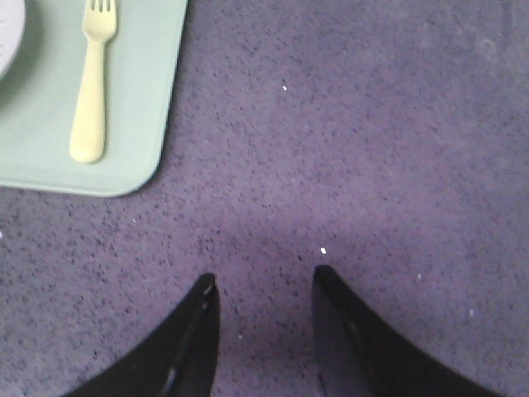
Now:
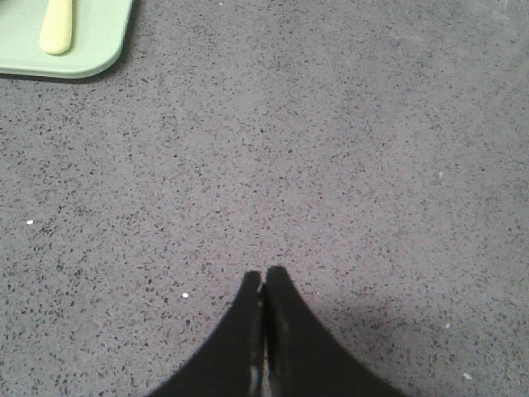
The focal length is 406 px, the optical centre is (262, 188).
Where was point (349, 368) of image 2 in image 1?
on the gripper
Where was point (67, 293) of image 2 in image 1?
out of view
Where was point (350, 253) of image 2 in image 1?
out of view
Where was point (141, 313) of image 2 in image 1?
out of view
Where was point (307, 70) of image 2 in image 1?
[348, 184]
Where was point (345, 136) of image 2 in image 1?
[385, 269]
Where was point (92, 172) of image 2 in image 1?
[128, 313]
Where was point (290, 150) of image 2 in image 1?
hidden
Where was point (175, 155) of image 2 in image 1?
hidden
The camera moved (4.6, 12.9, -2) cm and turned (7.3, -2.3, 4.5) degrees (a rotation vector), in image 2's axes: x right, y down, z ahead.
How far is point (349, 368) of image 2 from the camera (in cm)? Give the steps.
In image 1: it moves with the camera, so can't triangulate
Depth ≈ 6.8 cm
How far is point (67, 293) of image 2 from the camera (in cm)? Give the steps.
In image 1: out of view, so can't triangulate
Depth ≈ 23.3 cm
